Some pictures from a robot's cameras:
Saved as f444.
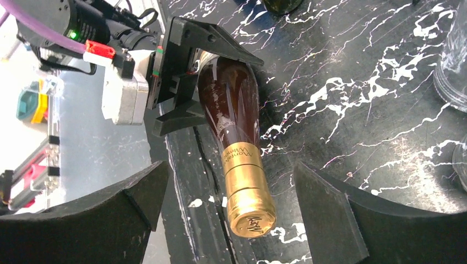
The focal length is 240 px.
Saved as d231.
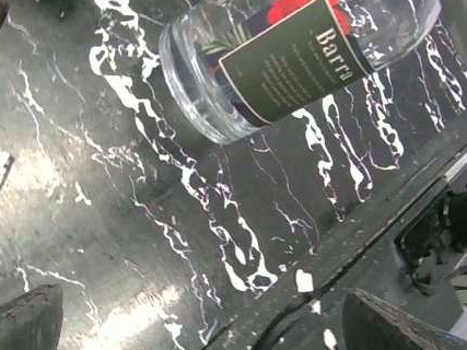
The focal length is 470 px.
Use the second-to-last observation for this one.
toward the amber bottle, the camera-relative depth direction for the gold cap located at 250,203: farther
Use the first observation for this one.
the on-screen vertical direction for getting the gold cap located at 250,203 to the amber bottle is up
